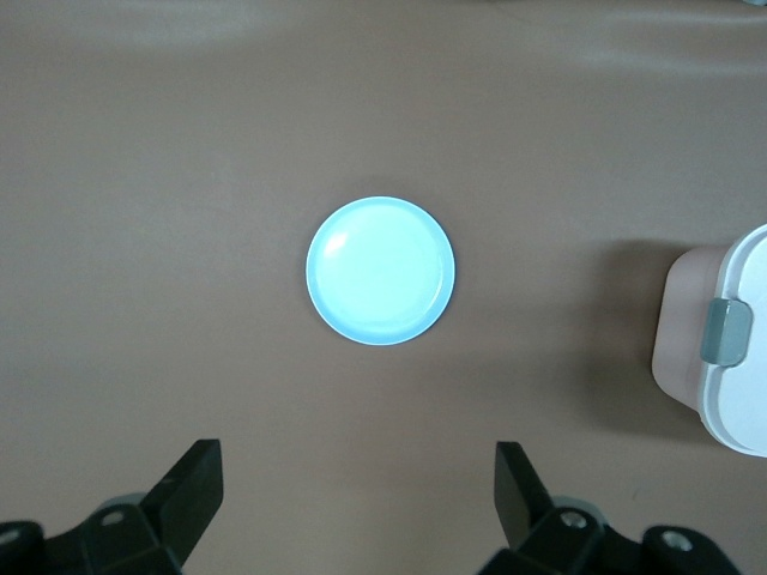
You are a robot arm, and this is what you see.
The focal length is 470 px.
What lateral offset separates the box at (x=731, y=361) from the gripper's fingertips in centimetres? Answer: right: 34.5
If the end effector should aim straight at the pale blue plate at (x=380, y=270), what in-plane move is needed in centimetres? Answer: right: 0.1 and up: 5.3
Along the line the hand is pointing, how far ahead of the fingertips does the box lie in centimetres? Digits only. Answer: 28.3
If the gripper moves 60 cm in the direction it points, is it still short of the pale blue plate, or not? (yes/no) Answer: no
